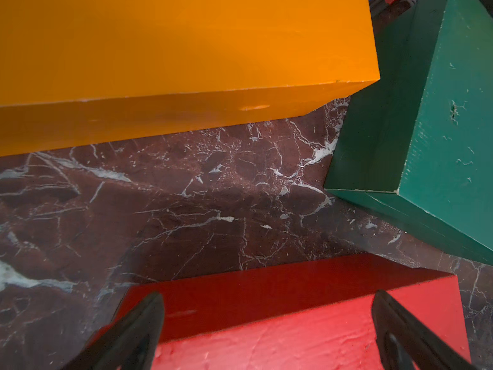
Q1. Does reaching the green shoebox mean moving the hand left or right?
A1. Looks like right.

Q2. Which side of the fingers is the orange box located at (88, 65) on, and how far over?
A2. That's 9.3 cm to the left.

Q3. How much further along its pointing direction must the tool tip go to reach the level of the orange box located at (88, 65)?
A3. The orange box located at (88, 65) is 6.2 cm ahead.

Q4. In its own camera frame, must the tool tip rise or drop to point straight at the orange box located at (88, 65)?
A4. It has to go up to point at the orange box located at (88, 65).

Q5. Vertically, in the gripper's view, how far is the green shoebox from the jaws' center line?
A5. Moving 0.6 cm up aligns it.

